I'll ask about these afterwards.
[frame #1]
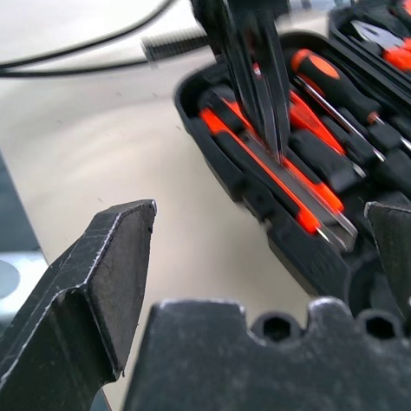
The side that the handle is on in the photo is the right.
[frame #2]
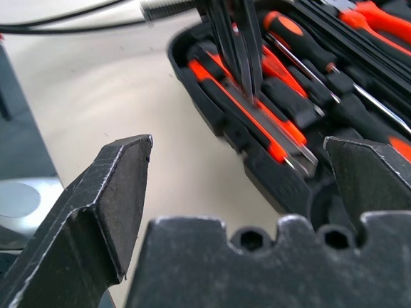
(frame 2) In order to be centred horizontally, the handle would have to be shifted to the left.
